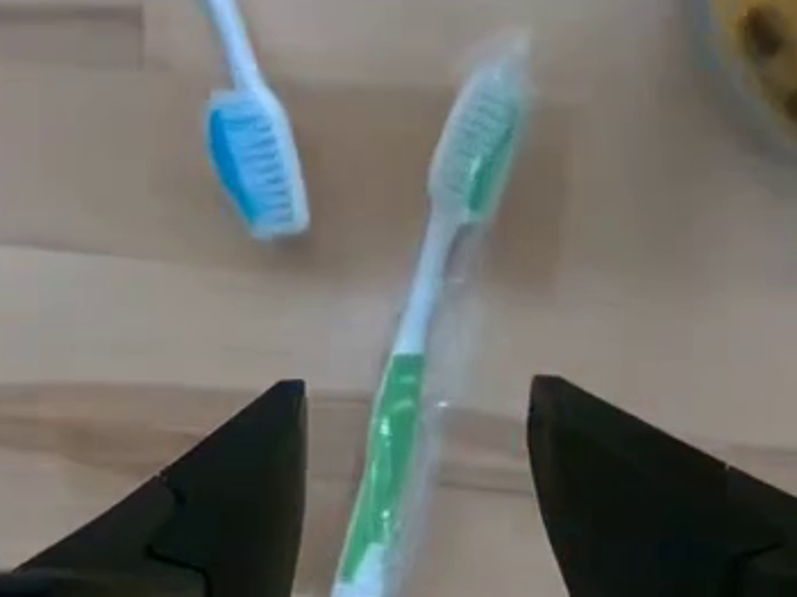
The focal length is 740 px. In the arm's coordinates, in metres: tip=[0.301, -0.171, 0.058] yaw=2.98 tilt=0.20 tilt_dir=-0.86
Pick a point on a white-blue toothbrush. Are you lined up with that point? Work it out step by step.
White-blue toothbrush: at (235, 105)
Where the gripper would land: (451, 307)
Error right in the image ≈ -0.046 m
Error up in the image ≈ 0.046 m
Image right, in the arm's axes = (cos(yaw), sin(yaw)) = (cos(2.98), sin(2.98)) = (-0.987, 0.161)
Image up, in the arm's axes = (-sin(yaw), cos(yaw)) = (-0.161, -0.987)
Move = error right × image right + error up × image up = -0.046 × (-0.987, 0.161) + 0.046 × (-0.161, -0.987) = (0.038, -0.053) m
Target = tip + move = (0.301, -0.171) + (0.038, -0.053) = (0.339, -0.224) m
Distance to move = √(0.038² + (-0.053)²) = 0.065 m
Lined up (within 0.02 m)? 0.065 ≥ 0.02, so no
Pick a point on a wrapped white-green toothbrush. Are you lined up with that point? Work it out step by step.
Wrapped white-green toothbrush: at (400, 414)
Where the gripper would land: (451, 307)
Error right in the image ≈ -0.011 m
Error up in the image ≈ -0.027 m
Image right, in the arm's axes = (cos(yaw), sin(yaw)) = (cos(2.98), sin(2.98)) = (-0.987, 0.161)
Image up, in the arm's axes = (-sin(yaw), cos(yaw)) = (-0.161, -0.987)
Move = error right × image right + error up × image up = -0.011 × (-0.987, 0.161) + (-0.027) × (-0.161, -0.987) = (0.015, 0.025) m
Target = tip + move = (0.301, -0.171) + (0.015, 0.025) = (0.316, -0.146) m
Distance to move = √(0.015² + 0.025²) = 0.029 m
Lined up (within 0.02 m)? 0.029 ≥ 0.02, so no
